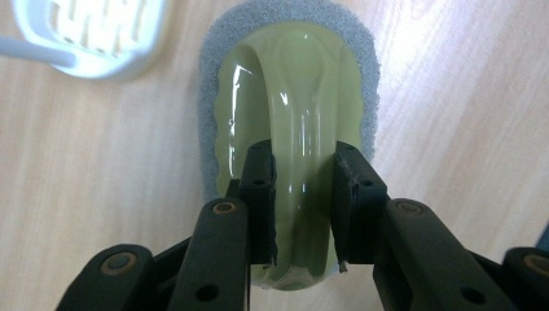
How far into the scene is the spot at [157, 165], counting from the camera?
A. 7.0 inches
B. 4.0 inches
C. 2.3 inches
A.
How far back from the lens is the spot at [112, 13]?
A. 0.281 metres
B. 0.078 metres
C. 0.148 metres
C.
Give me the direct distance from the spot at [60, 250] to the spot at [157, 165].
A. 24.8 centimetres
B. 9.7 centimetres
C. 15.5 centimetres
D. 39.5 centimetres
B.
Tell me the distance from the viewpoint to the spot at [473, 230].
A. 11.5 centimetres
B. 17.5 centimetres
B.
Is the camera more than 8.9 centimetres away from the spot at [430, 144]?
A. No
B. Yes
B.
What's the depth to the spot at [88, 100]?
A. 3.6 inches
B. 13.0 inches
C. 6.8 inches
C.
